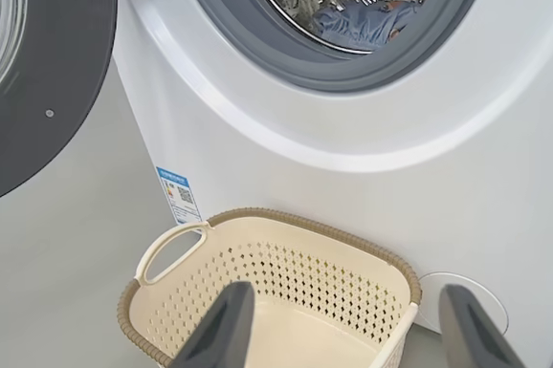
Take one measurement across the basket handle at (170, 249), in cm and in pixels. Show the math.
Physical size: about 9.6 cm
Opposite edges: (135, 278), (205, 221)
Size in the image = sqrt((205 - 135)^2 + (278 - 221)^2) = 90 px
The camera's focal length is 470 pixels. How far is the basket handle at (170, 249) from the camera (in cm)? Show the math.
Distance = focal length * physical size / size in the image = 470 * 9.6 / 90 = 50.1 cm
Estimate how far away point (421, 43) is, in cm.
35.4
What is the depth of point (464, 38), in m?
0.34
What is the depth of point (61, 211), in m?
0.80
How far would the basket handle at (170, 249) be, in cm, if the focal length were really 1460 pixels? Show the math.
Distance = focal length * physical size / size in the image = 1460 * 9.6 / 90 = 155.7 cm
